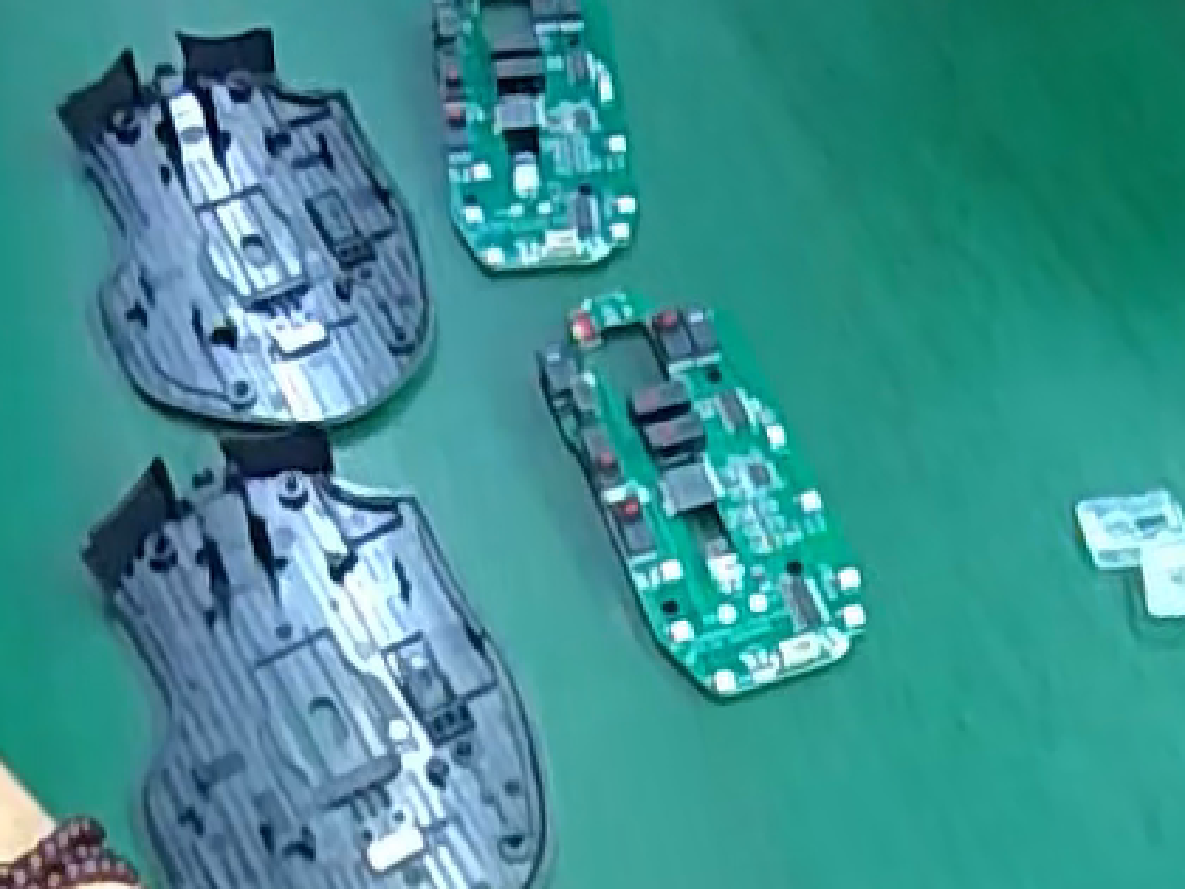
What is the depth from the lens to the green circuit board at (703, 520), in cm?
36.1
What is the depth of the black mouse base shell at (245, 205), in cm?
40.8
